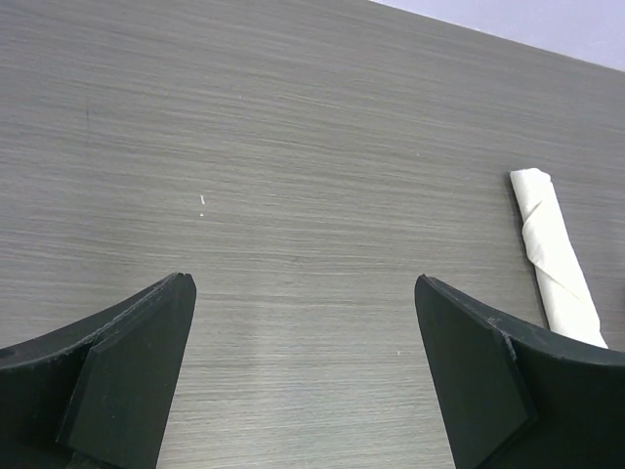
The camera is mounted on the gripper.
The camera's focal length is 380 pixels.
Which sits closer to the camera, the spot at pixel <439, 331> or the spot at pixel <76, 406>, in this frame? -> the spot at pixel <76, 406>
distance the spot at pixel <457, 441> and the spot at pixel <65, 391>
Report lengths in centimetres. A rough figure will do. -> 10 cm
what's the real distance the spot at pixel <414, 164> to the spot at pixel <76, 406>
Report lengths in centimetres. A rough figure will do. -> 50 cm
